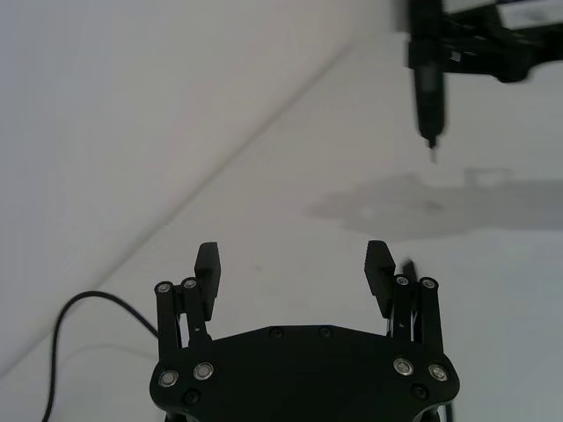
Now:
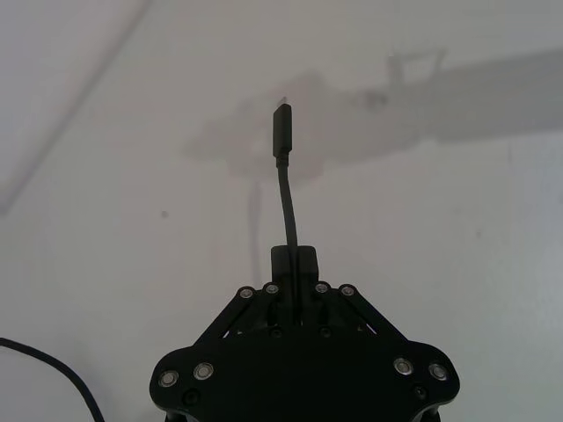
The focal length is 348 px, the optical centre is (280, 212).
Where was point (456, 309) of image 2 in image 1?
[488, 366]
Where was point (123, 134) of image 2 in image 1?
[226, 211]
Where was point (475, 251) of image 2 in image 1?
[504, 321]
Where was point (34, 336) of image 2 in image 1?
[129, 354]
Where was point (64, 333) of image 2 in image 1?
[154, 355]
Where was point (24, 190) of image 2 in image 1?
[141, 244]
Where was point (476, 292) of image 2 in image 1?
[505, 354]
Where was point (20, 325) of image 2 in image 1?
[119, 345]
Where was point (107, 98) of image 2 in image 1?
[218, 186]
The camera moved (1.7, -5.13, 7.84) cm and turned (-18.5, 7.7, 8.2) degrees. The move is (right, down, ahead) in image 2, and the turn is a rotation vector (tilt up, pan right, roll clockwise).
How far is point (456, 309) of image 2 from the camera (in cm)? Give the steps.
Match in image 1: (488, 366)
Lens distortion: small
Corrected for the turn = (488, 366) rotated by (18.5, -7.7, -8.2) degrees = (427, 216)
Parallax in y = 216 - 309 = -93 px
Pixels from centre = 216 - 212 = 4 px
Depth = (focal length × move down - pixels from centre × move ahead) / parallax = (348 × (-5.13) - 4 × 7.84) / (-93) = (-1785.24 - 31.36) / (-93) = -1816.6 / (-93) = 19.5 cm
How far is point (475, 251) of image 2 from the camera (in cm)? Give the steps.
Match in image 1: (504, 321)
Lens distortion: small
Corrected for the turn = (504, 321) rotated by (18.5, -7.7, -8.2) degrees = (441, 176)
Parallax in y = 176 - 251 = -75 px
Pixels from centre = 176 - 212 = -36 px
Depth = (focal length × move down - pixels from centre × move ahead) / parallax = (348 × (-5.13) - (-36) × 7.84) / (-75) = (-1785.24 - (-282.24)) / (-75) = -1503 / (-75) = 20.0 cm
